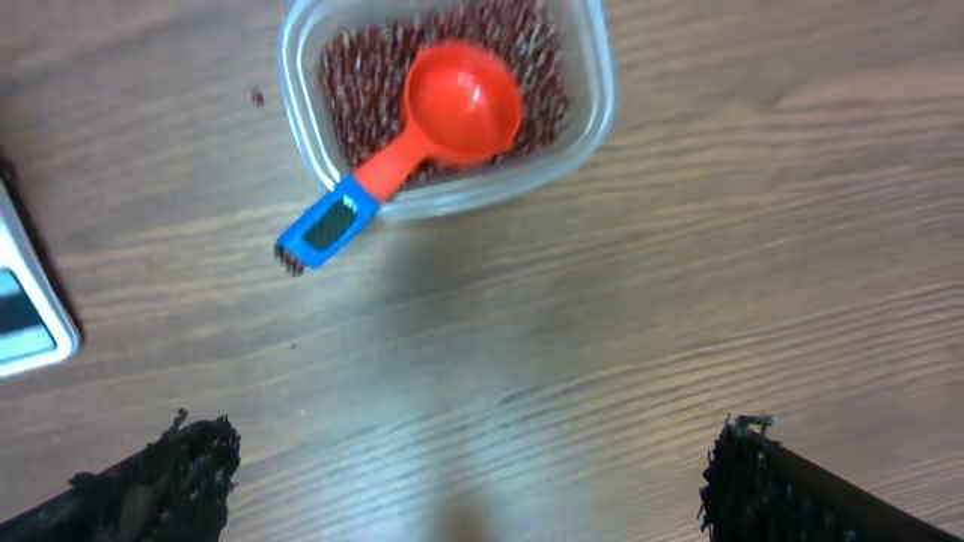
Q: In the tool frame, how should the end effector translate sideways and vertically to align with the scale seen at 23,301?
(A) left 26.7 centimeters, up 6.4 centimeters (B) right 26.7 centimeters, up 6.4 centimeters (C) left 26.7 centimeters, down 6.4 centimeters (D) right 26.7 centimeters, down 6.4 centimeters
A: C
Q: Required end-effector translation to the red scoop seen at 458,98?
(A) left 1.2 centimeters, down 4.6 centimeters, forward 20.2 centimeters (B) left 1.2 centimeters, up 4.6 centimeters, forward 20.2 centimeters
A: B
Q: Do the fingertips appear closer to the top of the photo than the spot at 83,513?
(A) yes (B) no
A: A
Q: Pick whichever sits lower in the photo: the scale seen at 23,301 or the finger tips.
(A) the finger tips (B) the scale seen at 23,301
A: A
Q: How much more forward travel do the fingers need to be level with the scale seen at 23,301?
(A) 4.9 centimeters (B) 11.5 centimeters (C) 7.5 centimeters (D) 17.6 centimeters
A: D
